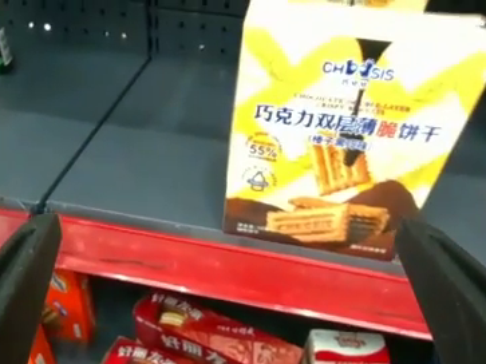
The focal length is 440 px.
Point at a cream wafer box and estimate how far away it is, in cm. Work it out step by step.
Pixel: (356, 121)
Edge pixels: (233, 109), (458, 137)
Size in pixels = √((458 − 233)² + (137 − 109)²) = 227 px
True size ≈ 11.1 cm
Distance = focal length × true size / size in pixels = 440 × 11.1 / 227 = 21.5 cm
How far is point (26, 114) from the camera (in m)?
0.405
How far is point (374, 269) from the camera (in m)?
0.275
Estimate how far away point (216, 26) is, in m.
0.466
